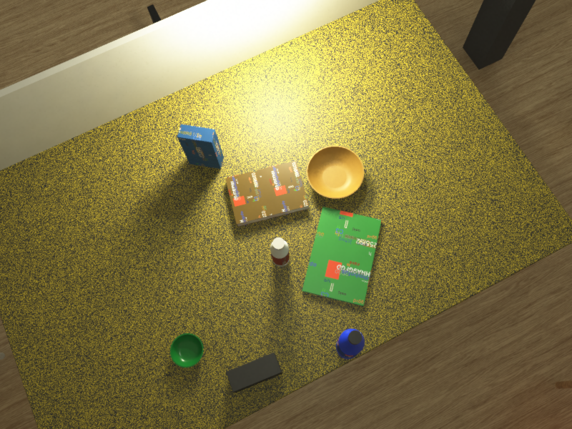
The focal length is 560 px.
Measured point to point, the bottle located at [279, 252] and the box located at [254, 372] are 0.30 m apart.
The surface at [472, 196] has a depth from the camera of 1.57 m.
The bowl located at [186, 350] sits 1.45 m from the camera.
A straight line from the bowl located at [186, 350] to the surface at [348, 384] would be 1.02 m long.
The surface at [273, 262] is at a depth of 1.51 m.
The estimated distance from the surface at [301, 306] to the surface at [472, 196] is 0.57 m.
